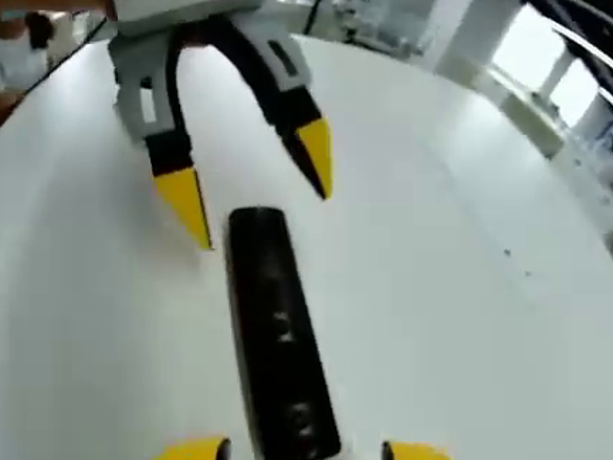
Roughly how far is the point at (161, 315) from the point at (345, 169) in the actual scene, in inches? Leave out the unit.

7.7

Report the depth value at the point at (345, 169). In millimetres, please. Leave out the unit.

269

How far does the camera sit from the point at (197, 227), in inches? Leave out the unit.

5.9

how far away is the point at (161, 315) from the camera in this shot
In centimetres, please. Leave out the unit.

14.4

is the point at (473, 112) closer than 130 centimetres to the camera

Yes

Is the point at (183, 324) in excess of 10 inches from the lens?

No

